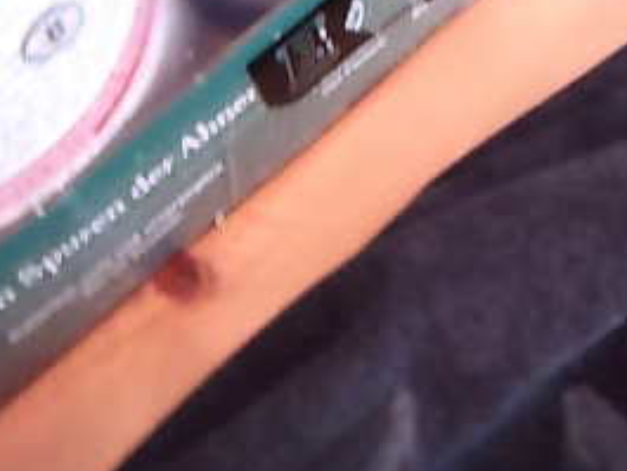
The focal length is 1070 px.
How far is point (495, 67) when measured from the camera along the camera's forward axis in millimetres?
256

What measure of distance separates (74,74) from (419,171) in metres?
0.09

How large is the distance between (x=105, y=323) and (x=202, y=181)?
4.2 cm

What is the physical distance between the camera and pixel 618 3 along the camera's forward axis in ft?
0.84

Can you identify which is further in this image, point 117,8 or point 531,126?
point 531,126

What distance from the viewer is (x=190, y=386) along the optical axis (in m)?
0.24

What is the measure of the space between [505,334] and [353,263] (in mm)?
34

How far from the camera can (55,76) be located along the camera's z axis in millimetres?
187

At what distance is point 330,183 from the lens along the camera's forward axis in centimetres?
25.4

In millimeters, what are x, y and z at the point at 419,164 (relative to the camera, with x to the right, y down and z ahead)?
(25, -17, 251)

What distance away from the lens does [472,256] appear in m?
0.20

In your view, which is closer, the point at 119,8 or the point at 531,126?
the point at 119,8

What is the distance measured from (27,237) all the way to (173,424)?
4.6 cm

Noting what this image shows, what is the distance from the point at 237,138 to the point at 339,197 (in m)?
0.03

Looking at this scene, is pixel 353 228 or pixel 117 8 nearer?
pixel 117 8

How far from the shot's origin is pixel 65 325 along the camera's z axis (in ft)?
0.79

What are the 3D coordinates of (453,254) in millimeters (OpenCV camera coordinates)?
(26, 4, 200)

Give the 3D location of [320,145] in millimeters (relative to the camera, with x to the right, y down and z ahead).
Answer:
(2, -22, 258)

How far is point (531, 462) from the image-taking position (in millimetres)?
214

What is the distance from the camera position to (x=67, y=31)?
7.18 inches
